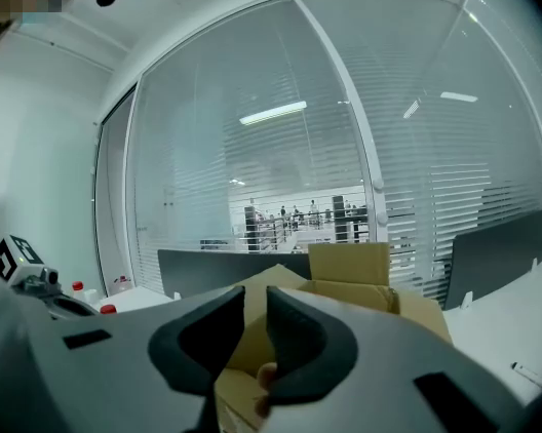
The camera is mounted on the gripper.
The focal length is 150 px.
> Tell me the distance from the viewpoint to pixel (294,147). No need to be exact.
49 centimeters.
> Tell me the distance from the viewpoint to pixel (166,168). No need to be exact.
66 centimeters.
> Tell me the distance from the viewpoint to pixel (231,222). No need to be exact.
58 centimeters.
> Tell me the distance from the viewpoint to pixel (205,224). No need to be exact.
62 centimeters.
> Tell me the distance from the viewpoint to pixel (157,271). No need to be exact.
70 centimeters.
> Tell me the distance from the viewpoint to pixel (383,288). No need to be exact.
26 centimeters.
